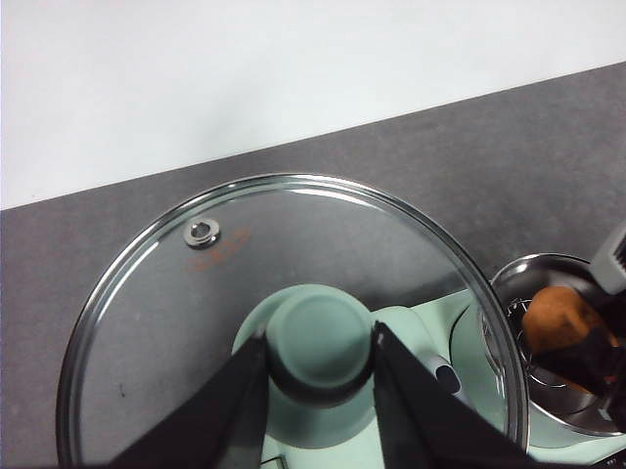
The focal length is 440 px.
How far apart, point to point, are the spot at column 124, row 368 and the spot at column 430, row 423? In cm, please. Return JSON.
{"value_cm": 40.5}
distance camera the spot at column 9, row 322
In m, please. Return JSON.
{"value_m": 0.497}
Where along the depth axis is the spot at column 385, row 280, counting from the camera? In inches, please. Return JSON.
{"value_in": 20.3}
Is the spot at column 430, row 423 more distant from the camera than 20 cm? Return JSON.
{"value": false}
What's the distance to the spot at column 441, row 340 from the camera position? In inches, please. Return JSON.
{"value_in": 18.1}
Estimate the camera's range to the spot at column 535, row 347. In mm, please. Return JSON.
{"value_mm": 380}
